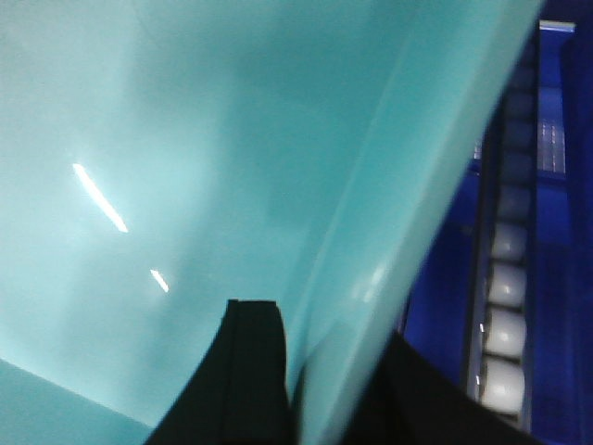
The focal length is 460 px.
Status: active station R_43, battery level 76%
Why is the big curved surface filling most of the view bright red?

It isn't red; the big curved surface is teal.

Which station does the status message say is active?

Station R_43

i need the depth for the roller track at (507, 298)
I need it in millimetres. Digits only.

313

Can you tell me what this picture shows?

A glossy, curved teal surface fills most of the close-up view, with dark gripper-like shapes at the bottom and a row of whitish rollers against dark blue on the right.

